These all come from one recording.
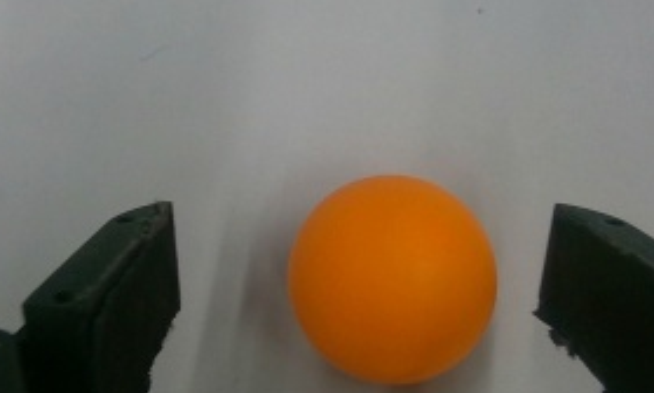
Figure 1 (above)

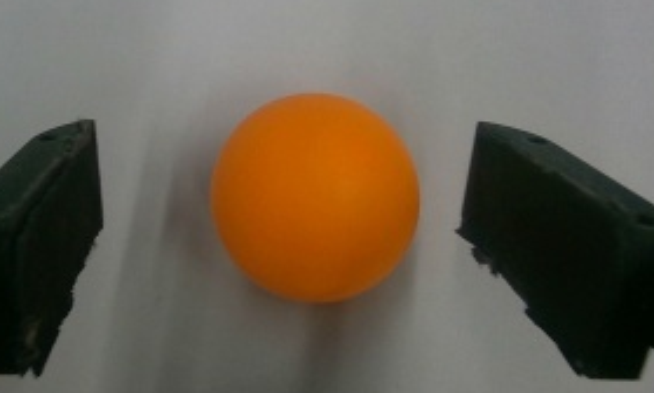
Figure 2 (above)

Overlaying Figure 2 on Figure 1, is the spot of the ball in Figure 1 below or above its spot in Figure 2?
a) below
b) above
a
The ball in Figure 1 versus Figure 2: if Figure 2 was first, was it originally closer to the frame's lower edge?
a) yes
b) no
b
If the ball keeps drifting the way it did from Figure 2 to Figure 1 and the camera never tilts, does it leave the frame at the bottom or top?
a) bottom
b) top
a
